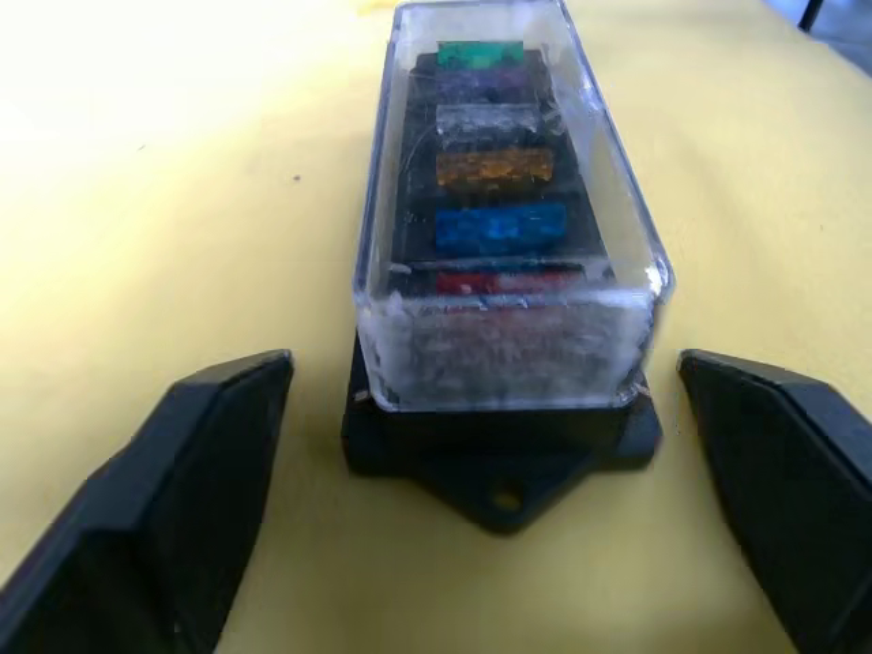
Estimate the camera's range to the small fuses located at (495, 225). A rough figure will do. It's roughly 8 cm from the lens.
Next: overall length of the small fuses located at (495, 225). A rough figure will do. I'd put the small fuses located at (495, 225) at 2 cm.
